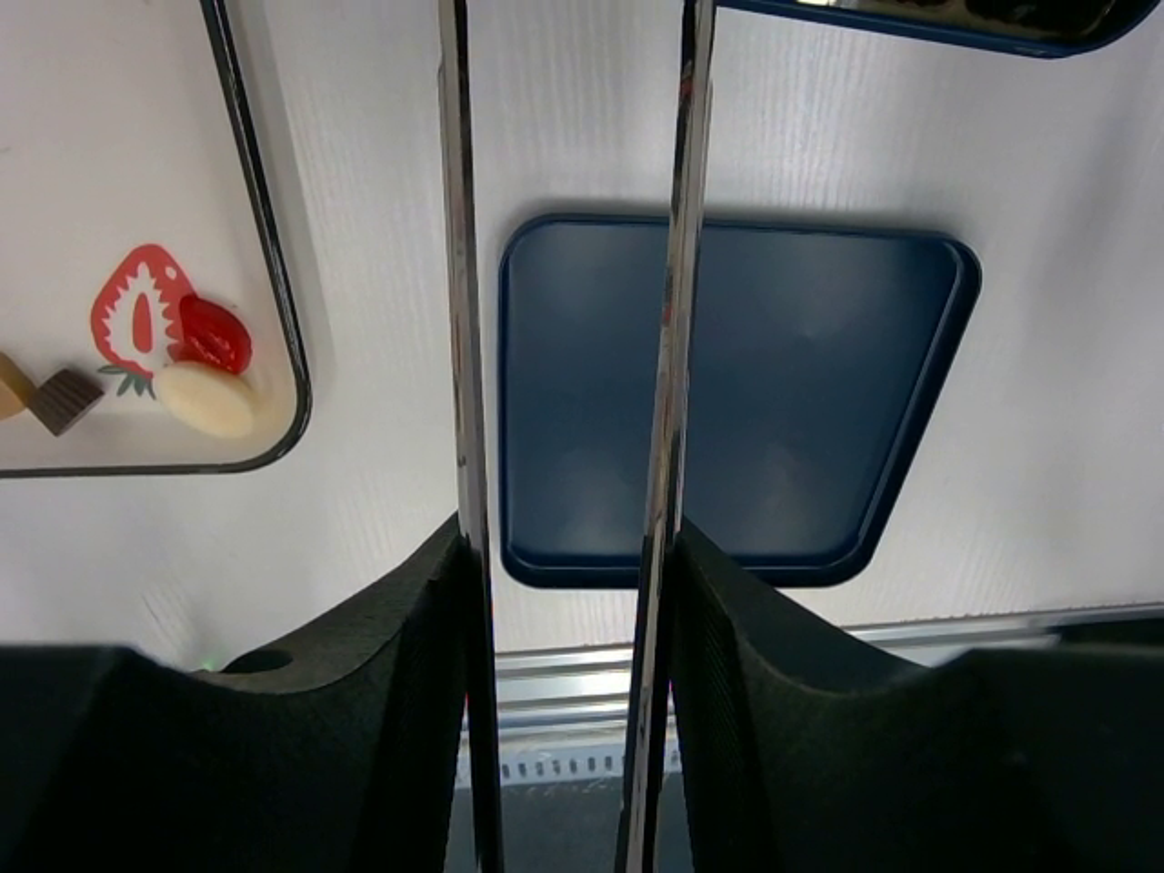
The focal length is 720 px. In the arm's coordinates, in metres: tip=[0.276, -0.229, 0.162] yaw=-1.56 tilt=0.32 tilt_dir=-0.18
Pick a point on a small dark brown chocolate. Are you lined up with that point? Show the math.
Small dark brown chocolate: at (66, 395)
Spot straight below the gripper: (545, 281)
Gap right in the image ~ -0.187 m
Gap up in the image ~ -0.039 m
Image right, in the arm's axes = (cos(yaw), sin(yaw)) = (cos(-1.56), sin(-1.56)) = (0.011, -1.000)
Image up, in the arm's axes = (-sin(yaw), cos(yaw)) = (1.000, 0.011)
Move = gap right * image right + gap up * image up = -0.187 * (0.011, -1.000) + (-0.039) * (1.000, 0.011) = (-0.041, 0.187) m
Goal = tip + move = (0.276, -0.229) + (-0.041, 0.187) = (0.235, -0.042) m
Length of the move = sqrt((-0.041)**2 + 0.187**2) = 0.191 m
Lined up (within 0.02 m)? 0.191 >= 0.02, so no
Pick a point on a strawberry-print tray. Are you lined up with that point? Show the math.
Strawberry-print tray: at (135, 204)
Spot straight below the gripper: (545, 281)
Gap right in the image ~ -0.143 m
Gap up in the image ~ 0.031 m
Image right, in the arm's axes = (cos(yaw), sin(yaw)) = (cos(-1.56), sin(-1.56)) = (0.011, -1.000)
Image up, in the arm's axes = (-sin(yaw), cos(yaw)) = (1.000, 0.011)
Move = gap right * image right + gap up * image up = -0.143 * (0.011, -1.000) + 0.031 * (1.000, 0.011) = (0.029, 0.143) m
Goal = tip + move = (0.276, -0.229) + (0.029, 0.143) = (0.305, -0.086) m
Length of the move = sqrt(0.029**2 + 0.143**2) = 0.146 m
Lined up (within 0.02 m)? 0.146 >= 0.02, so no
